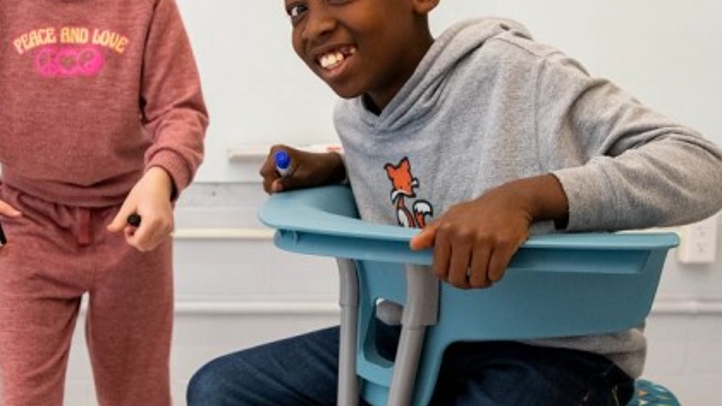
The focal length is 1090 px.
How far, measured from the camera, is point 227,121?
238 cm

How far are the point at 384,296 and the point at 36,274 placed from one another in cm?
70

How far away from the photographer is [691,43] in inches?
96.7

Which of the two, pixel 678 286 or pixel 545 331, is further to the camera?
pixel 678 286

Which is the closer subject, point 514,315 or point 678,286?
point 514,315

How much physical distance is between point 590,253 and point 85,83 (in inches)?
36.8

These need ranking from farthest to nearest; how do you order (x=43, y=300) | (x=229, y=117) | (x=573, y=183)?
(x=229, y=117) → (x=43, y=300) → (x=573, y=183)

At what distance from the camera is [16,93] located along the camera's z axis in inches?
65.3

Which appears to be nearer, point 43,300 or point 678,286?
point 43,300

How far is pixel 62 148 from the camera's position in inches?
65.3

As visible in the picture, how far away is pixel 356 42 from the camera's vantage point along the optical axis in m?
1.32

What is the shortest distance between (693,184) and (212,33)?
4.62ft

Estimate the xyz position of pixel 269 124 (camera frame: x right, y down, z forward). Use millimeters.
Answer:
(-202, -170, 2386)

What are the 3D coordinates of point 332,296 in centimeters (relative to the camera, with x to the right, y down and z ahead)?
(-6, 21, 245)

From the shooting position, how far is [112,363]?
5.94 ft

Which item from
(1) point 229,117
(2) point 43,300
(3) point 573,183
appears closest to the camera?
(3) point 573,183

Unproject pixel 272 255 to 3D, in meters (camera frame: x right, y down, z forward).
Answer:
(-0.20, 0.12, 2.44)

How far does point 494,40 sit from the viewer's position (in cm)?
133

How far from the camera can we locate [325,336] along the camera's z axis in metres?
1.45

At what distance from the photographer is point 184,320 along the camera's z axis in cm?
245

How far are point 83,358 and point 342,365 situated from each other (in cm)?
136

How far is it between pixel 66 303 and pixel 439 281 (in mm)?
799

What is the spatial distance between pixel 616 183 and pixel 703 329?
1.58 meters
